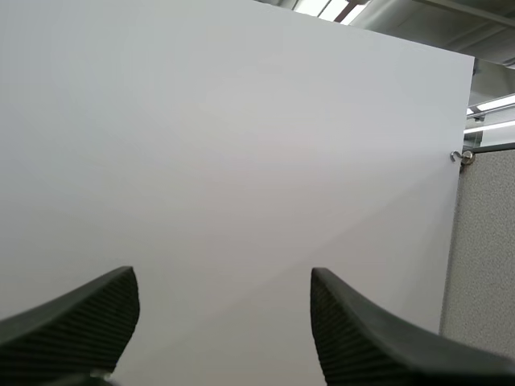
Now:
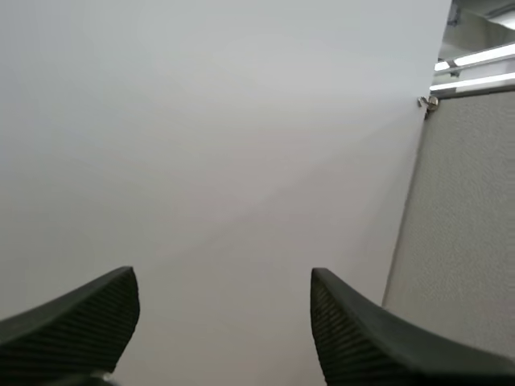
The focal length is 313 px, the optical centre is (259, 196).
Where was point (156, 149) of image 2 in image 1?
[191, 213]
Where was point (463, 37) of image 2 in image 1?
[484, 84]
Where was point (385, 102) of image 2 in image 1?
[417, 158]
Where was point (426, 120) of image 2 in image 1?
[462, 173]
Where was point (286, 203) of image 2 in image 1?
[321, 264]
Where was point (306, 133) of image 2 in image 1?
[338, 191]
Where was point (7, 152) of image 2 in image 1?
[54, 221]
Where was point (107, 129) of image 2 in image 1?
[146, 195]
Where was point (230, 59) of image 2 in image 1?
[262, 126]
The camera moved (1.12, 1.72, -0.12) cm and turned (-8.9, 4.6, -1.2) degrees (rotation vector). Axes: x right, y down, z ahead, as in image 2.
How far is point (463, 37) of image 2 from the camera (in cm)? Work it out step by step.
In image 1: (484, 84)
Lens distortion: small
Corrected for the turn = (484, 84) rotated by (8.9, -4.6, 1.2) degrees = (464, 38)
Disparity in x = 464 − 463 = 1 px, too small to triangulate
Estimated depth ≈ 307.7 cm
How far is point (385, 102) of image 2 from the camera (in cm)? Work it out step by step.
In image 1: (417, 158)
Lens distortion: small
Corrected for the turn = (417, 158) rotated by (8.9, -4.6, 1.2) degrees = (392, 113)
Disparity in y = 113 − 102 = 11 px
Pixels from centre = 113 − 196 = -83 px
Depth = (focal length × move down − pixels from centre × move ahead) / disparity = (313 × 1.72 − (-83) × (-0.12)) / 11 = (538.36 − 9.96) / 11 = 528.4 / 11 = 48.0 cm
